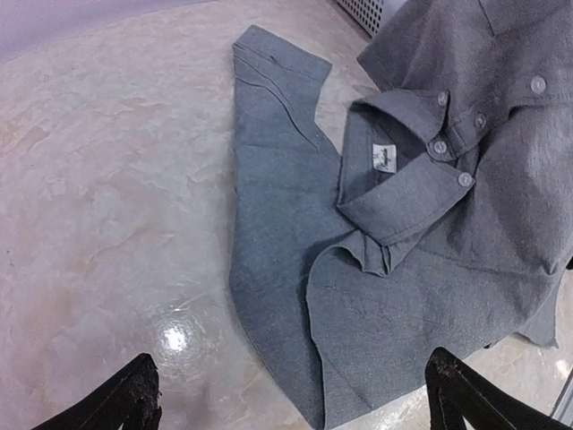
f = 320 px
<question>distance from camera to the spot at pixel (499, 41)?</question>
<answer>It's about 19.0 cm away.</answer>
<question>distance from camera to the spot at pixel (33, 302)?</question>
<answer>It's about 17.1 cm away.</answer>
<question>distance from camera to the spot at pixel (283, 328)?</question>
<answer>It's about 20.7 cm away.</answer>
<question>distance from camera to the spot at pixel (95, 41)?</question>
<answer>It's about 31.7 cm away.</answer>
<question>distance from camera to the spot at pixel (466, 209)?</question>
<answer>It's about 23.7 cm away.</answer>
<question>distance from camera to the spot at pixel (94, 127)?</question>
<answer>It's about 25.4 cm away.</answer>
